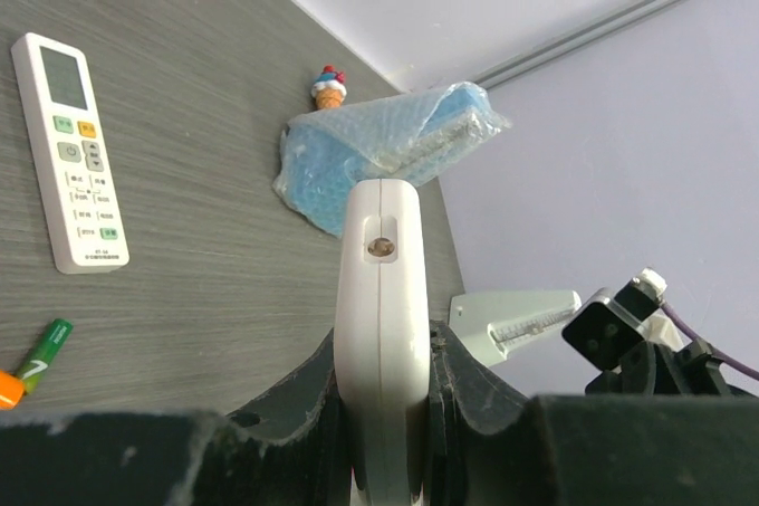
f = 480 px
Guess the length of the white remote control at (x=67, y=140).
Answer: approx. 15.1 cm
